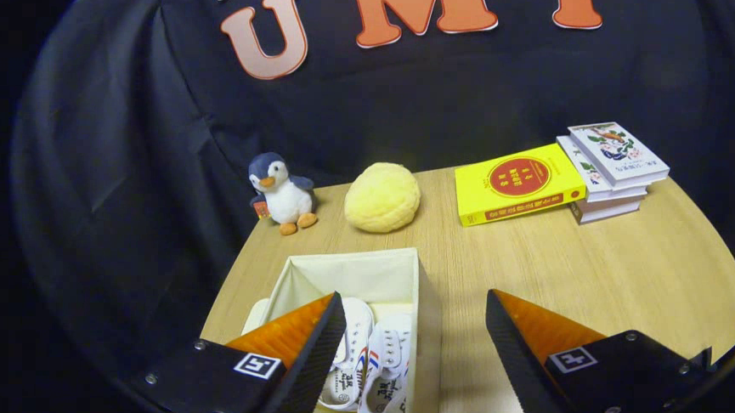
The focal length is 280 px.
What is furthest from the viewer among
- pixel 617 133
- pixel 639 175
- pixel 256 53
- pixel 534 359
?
pixel 256 53

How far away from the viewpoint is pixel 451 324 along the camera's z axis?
0.39m

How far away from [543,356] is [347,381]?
0.34 metres

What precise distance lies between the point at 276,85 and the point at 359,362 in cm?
81.6

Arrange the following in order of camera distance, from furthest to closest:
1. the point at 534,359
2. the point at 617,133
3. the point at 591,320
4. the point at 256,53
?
the point at 256,53, the point at 617,133, the point at 591,320, the point at 534,359

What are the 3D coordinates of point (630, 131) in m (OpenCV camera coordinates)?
(0.782, -0.247, 0.530)

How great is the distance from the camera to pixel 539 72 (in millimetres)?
525

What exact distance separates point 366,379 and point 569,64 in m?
0.87

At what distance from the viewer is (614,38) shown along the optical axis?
36.3 centimetres

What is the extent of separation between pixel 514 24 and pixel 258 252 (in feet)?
2.97

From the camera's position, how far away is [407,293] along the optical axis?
39.9 cm

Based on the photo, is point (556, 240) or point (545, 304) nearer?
point (545, 304)

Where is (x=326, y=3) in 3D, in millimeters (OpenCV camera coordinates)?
(-134, -580, 524)

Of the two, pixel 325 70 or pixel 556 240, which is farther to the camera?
pixel 325 70

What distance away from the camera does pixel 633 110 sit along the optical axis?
48.3 centimetres

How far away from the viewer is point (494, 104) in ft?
2.06

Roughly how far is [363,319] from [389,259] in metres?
0.14

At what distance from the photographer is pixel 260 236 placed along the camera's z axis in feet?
2.39

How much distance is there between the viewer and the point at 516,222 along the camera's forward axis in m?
0.50

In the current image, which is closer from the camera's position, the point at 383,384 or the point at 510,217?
the point at 383,384

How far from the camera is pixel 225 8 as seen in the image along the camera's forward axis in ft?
1.83

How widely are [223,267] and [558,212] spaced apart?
3.730ft

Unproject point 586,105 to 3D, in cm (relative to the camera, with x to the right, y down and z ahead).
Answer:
(58.8, -30.9, 53.7)
